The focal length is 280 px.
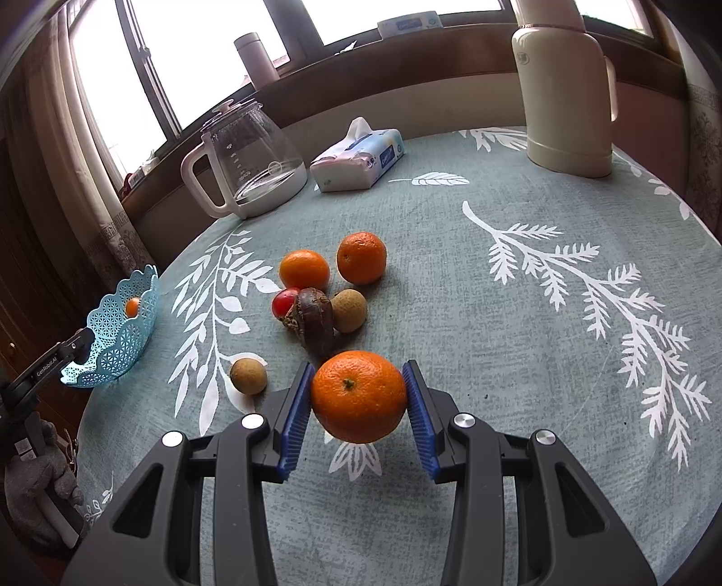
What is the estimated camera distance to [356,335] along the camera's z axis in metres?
0.181

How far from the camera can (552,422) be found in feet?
0.320

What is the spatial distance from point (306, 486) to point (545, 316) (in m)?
0.163

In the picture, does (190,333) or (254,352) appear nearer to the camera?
(254,352)

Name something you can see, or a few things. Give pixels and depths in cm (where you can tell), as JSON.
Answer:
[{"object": "basket", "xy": [113, 333]}, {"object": "orange", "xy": [358, 396], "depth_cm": 9.5}, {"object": "glass kettle", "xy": [245, 167]}, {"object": "red fruit", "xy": [285, 301], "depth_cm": 19.4}, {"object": "tissue pack", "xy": [357, 159], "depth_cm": 32.0}, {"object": "cream thermos", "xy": [567, 89]}]

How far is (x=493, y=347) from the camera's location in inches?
5.45

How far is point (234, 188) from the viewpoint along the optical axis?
0.417m

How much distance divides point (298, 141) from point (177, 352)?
52.0cm

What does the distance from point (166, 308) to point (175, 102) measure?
0.839 meters

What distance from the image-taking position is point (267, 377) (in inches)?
6.80

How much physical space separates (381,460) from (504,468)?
72 mm

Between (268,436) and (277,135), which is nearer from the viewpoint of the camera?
(268,436)

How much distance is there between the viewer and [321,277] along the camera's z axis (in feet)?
0.696

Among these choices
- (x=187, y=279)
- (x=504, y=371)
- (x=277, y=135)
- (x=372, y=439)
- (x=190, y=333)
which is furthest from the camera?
(x=277, y=135)

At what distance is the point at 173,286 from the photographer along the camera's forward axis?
34.5 cm

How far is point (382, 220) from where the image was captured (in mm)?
263

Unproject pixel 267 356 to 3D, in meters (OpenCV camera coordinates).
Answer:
(-0.068, 0.044, 0.195)

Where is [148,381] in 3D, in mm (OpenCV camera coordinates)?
(-223, 89, 222)
